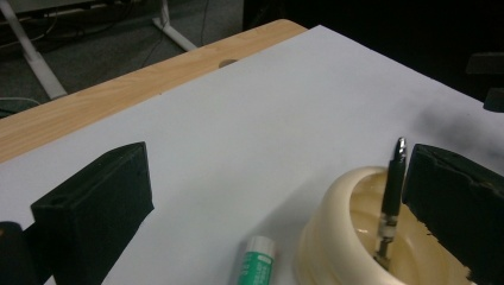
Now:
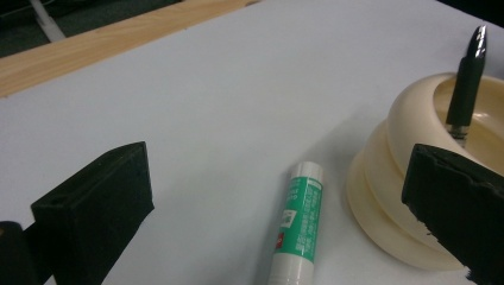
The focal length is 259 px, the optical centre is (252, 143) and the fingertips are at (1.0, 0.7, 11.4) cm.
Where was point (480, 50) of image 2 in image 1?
[402, 157]
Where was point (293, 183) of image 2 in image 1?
[245, 258]
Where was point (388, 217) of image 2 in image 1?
out of view
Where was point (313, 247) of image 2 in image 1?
out of view
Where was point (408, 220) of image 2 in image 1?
out of view
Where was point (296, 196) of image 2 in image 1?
[247, 272]
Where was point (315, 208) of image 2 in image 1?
[263, 283]
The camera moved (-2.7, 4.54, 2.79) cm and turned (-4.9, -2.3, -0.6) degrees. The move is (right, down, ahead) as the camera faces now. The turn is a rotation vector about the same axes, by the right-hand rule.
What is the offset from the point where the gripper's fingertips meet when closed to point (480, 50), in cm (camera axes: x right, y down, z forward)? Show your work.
Match in image 1: (402, 157)
Lens distortion: small
With the camera's turn undone = (402, 157) rotated by (4.9, 2.3, 0.6) degrees = (416, 137)
Disparity in y = 137 - 50 = 87 px
Pixels from centre = 137 - 143 = -6 px
Depth = (focal length · move down - pixels from centre · move ahead) / disparity = (259 · 4.54 - (-6) · 2.79) / 87 = (1175.86 - (-16.74)) / 87 = 1192.6 / 87 = 13.7 cm
Right of the camera ≈ 12.2 cm
Down from the camera ≈ -5.0 cm
Offset = (right, down, depth) - fingertips = (12.2, -5.0, 13.7) - (1.0, 0.7, 11.4) = (11.2, -5.7, 2.3) cm
Would the fingertips close on that exact spot? no
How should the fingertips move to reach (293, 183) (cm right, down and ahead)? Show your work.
Match in image 1: (245, 258)
Lens distortion: small
With the camera's turn undone = (245, 258) rotated by (4.9, 2.3, 0.6) degrees = (254, 232)
Disparity in y = 232 - 183 = 49 px
Pixels from centre = 232 - 143 = 89 px
Depth = (focal length · move down - pixels from centre · move ahead) / disparity = (259 · 4.54 - 89 · 2.79) / 49 = (1175.86 - 248.31) / 49 = 927.55 / 49 = 18.9 cm
Right of the camera = (x - centre x) · depth / focal length = (293 - 252) · 18.9 / 259 = 3.0 cm
Down from the camera = (y - centre y) · depth / focal length = (183 - 143) · 18.9 / 259 = 2.9 cm
Offset = (right, down, depth) - fingertips = (3.0, 2.9, 18.9) - (1.0, 0.7, 11.4) = (2.0, 2.2, 7.5) cm
Would the fingertips close on that exact spot? no
